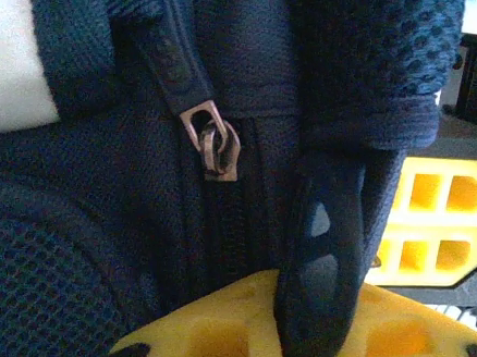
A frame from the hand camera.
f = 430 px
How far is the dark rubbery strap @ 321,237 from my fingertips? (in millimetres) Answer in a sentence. The separation between the fingertips and the dark rubbery strap @ 321,237 measures 31 millimetres.
